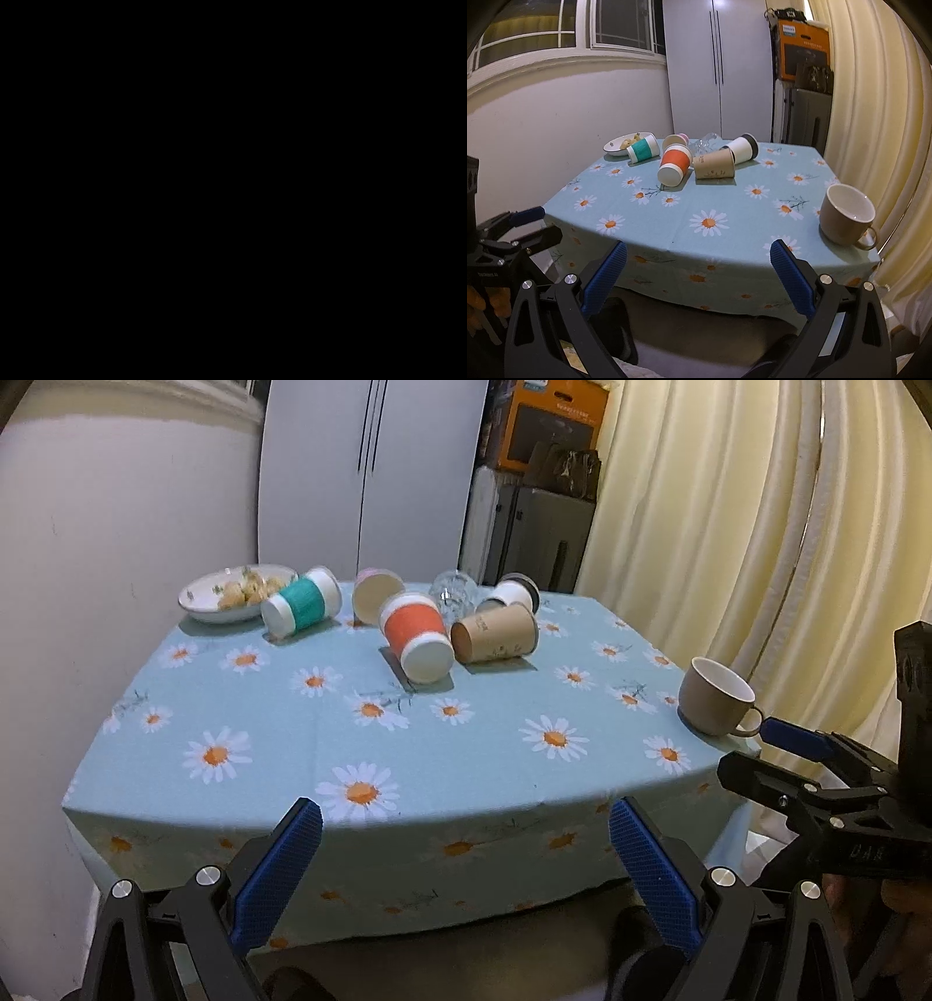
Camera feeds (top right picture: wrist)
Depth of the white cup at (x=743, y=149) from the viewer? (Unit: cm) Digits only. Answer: 43.9
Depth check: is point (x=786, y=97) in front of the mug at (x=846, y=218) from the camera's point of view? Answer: No.
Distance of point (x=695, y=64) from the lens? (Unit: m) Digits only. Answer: 1.369
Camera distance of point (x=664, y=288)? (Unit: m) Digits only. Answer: 0.346
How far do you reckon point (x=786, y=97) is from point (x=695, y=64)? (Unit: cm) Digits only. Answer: 89.3
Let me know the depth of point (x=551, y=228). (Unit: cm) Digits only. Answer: 11.6
